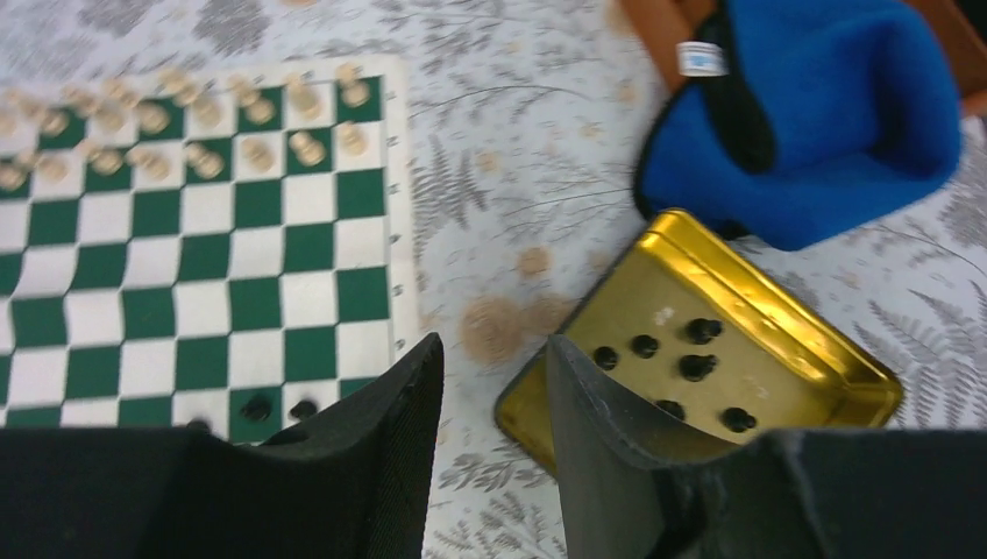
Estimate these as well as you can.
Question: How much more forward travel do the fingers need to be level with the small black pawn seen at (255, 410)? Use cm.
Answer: Around 6.4cm to go.

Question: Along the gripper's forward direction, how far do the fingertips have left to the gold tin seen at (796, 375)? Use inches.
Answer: Roughly 3.3in.

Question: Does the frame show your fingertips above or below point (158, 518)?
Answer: In the frame, the fingertips are above point (158, 518).

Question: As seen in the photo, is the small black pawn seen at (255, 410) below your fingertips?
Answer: Yes.

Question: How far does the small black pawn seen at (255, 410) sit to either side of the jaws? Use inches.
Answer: Roughly 6.2in left for the small black pawn seen at (255, 410).

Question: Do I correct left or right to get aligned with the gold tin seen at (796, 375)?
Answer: I'd say right.

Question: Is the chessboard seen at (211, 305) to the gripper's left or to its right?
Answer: My answer: left.

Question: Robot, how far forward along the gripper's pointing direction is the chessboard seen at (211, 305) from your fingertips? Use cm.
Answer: 12.8cm in the pointing direction.

